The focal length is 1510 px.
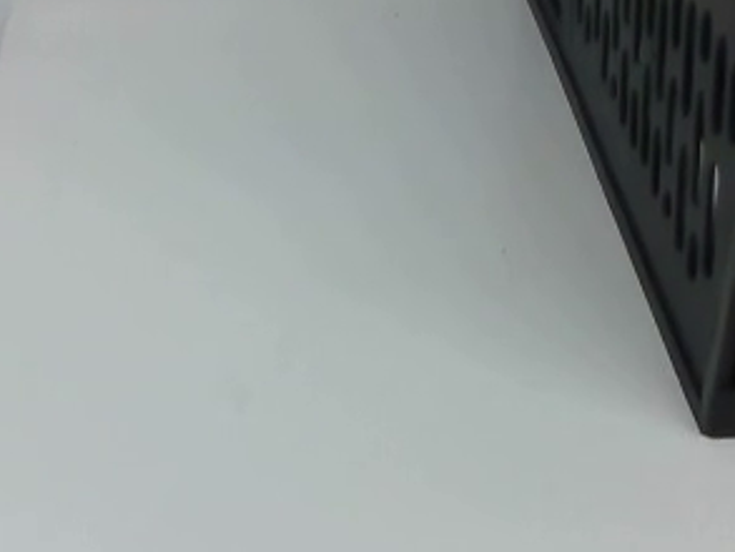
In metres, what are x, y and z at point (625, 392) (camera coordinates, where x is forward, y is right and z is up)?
(0.415, 0.069, -0.032)

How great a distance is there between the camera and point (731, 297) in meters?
0.38

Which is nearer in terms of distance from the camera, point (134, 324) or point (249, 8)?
point (134, 324)

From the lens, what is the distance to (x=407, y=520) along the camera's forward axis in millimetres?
371

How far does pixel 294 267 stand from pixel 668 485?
13.6 centimetres

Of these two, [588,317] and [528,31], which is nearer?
[588,317]

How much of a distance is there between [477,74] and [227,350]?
184 millimetres

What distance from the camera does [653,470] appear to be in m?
0.39

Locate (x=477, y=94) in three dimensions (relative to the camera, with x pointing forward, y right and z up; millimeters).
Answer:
(552, 39, 64)

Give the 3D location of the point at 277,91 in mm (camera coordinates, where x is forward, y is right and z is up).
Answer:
(553, -33, 66)

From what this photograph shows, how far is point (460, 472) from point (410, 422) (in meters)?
0.02

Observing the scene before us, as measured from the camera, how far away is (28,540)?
1.186 feet

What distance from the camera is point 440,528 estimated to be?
14.52 inches

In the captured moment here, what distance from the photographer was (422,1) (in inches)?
24.07

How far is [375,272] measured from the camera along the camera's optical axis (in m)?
0.46

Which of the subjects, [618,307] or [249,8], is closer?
[618,307]

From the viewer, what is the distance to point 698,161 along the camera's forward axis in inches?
16.04

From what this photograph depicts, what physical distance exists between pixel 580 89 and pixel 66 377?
8.40 inches

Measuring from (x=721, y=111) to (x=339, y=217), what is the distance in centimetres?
13.5

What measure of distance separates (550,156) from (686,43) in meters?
0.10

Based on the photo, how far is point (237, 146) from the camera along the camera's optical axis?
1.709 feet
